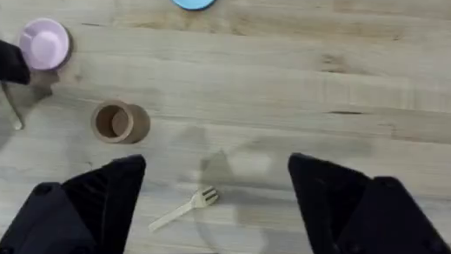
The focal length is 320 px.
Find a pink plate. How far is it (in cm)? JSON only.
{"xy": [46, 44], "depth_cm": 48.3}
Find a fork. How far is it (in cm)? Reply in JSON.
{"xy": [183, 208], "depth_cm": 46.7}
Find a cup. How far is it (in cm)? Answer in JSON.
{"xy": [118, 122], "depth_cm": 45.9}
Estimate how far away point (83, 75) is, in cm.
48.5
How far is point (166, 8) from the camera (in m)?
0.48
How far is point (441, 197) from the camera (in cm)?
45.6
